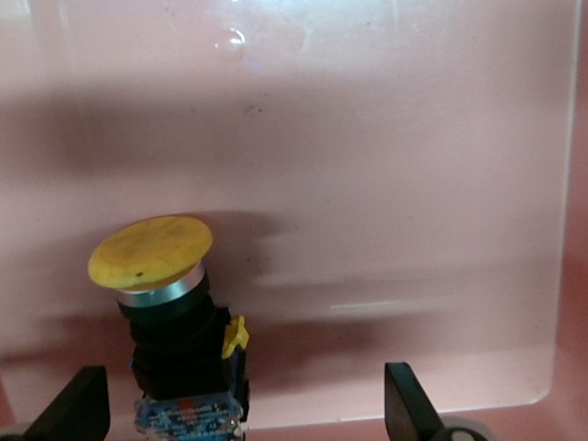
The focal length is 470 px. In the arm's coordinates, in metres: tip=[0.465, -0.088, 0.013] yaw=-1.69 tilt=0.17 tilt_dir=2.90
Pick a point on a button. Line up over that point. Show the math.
Button: at (164, 322)
Going straight down, the gripper lands at: (249, 353)
Gap right in the picture: about -0.026 m
Gap up in the picture: about 0.023 m
Picture right, in the arm's axes = (cos(yaw), sin(yaw)) = (cos(-1.69), sin(-1.69)) = (-0.119, -0.993)
Picture up, in the arm's axes = (-sin(yaw), cos(yaw)) = (0.993, -0.119)
Move = gap right * picture right + gap up * picture up = -0.026 * (-0.119, -0.993) + 0.023 * (0.993, -0.119) = (0.026, 0.023) m
Goal = tip + move = (0.465, -0.088) + (0.026, 0.023) = (0.491, -0.065) m
Length of the move = sqrt(0.026^2 + 0.023^2) = 0.035 m
Lined up before moving (within 0.02 m)? 0.035 >= 0.02, so no
